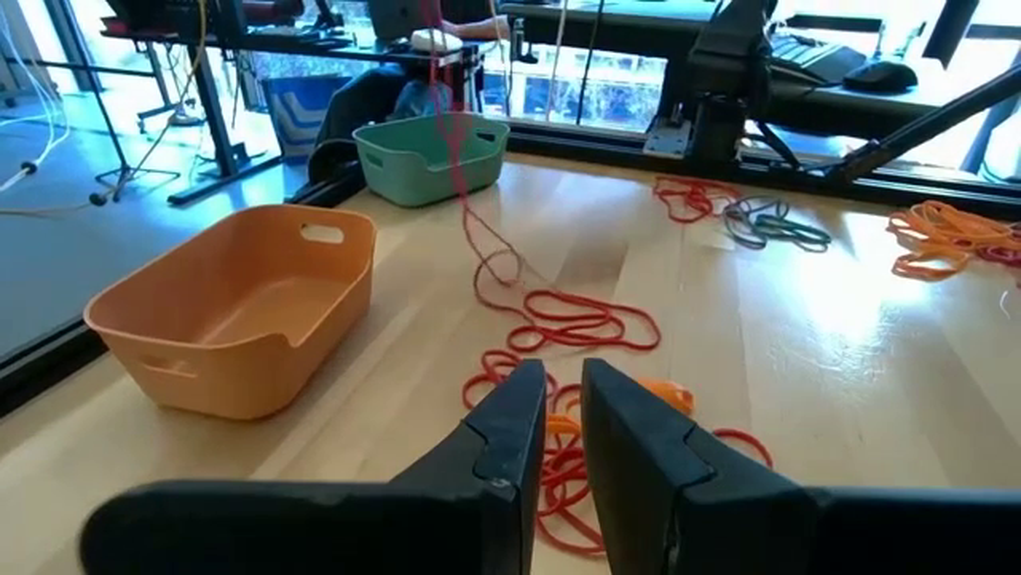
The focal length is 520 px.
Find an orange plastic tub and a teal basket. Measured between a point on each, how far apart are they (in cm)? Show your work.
Orange plastic tub: at (220, 325), depth ≈ 33.2 cm
Teal basket: at (412, 170), depth ≈ 48.8 cm
Difference in the image plane ≈ 16.5 cm
Depth difference = 48.8 − 33.2 = 15.6 cm
Distance = √(difference in the image plane² + depth difference²) = √(16.5² + 15.6²) = 22.7 cm
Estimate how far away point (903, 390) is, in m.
0.31
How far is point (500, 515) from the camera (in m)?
0.04
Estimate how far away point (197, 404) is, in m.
0.26
